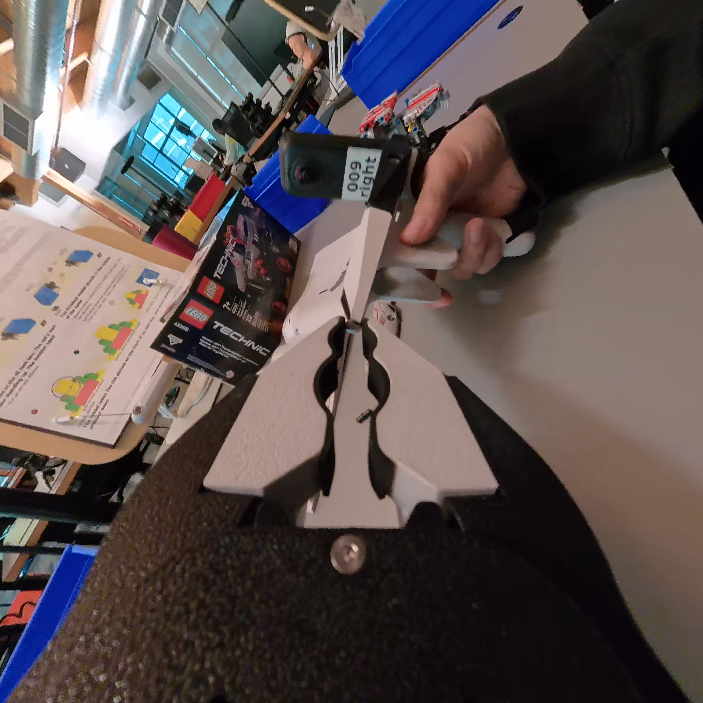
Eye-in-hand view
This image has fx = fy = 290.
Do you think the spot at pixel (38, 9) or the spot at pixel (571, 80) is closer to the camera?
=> The spot at pixel (571, 80).
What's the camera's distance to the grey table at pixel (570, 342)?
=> About 18.1 cm.
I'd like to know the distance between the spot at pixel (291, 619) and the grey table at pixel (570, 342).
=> About 20.3 cm.
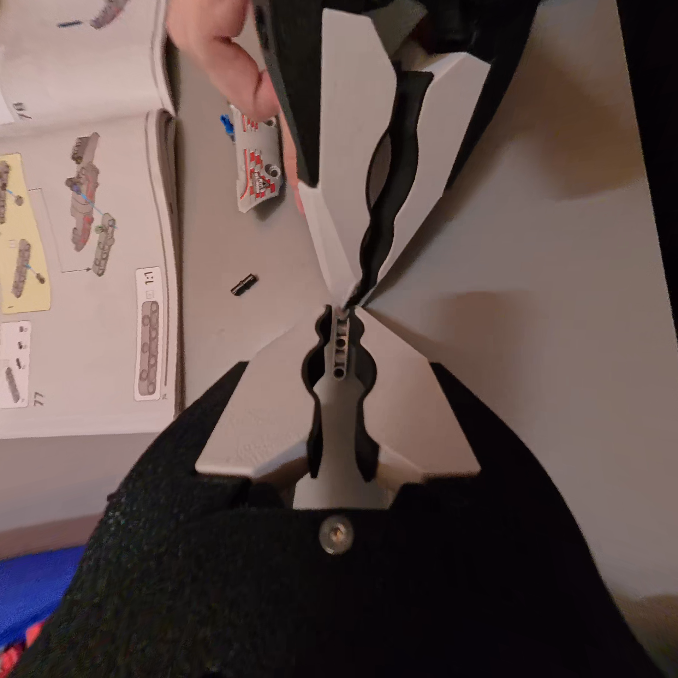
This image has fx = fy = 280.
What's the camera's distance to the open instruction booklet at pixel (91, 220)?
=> About 17.2 cm.
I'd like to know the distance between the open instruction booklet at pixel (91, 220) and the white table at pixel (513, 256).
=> About 24.7 cm.
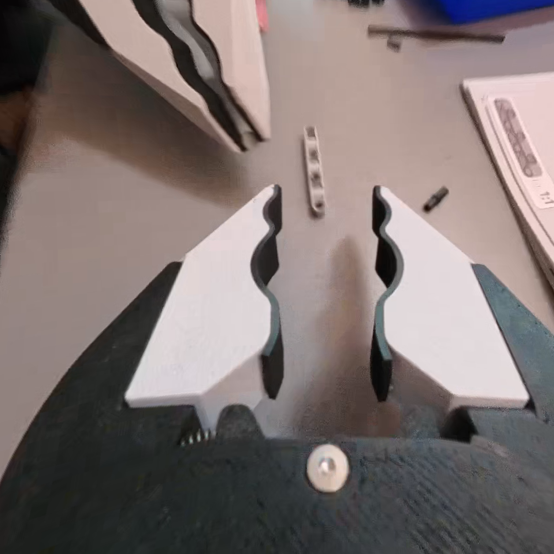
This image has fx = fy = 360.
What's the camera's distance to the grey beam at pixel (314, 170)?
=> About 18.9 cm.
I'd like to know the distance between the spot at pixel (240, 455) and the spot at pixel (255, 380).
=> About 2.0 cm.
